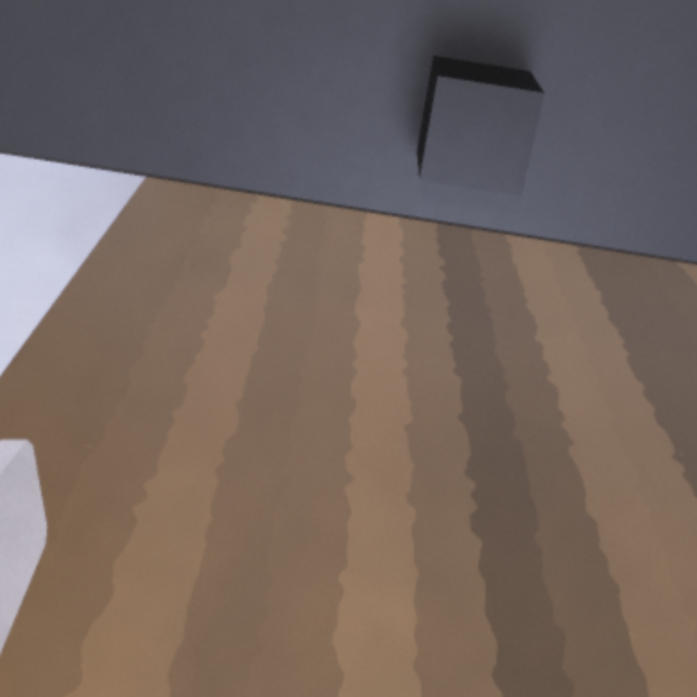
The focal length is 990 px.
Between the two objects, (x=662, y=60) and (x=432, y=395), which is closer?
(x=662, y=60)

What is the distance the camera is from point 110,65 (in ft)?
1.062

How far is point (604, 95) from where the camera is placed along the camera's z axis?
32.2cm

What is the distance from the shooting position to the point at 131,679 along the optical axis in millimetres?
547

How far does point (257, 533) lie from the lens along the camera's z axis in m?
0.673

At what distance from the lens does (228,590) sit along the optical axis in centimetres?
62.0

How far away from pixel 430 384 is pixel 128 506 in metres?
0.321

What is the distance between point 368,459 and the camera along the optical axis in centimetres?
77.3

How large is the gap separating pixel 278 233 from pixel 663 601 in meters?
0.660

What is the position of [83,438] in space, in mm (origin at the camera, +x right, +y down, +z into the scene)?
(-197, 66, 743)

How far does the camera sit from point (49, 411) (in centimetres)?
76.8

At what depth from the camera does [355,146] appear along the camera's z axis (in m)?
0.333

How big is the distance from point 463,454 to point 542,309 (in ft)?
1.118

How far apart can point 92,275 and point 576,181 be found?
738 mm

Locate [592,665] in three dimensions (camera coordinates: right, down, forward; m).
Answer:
(0.150, 0.196, 0.606)
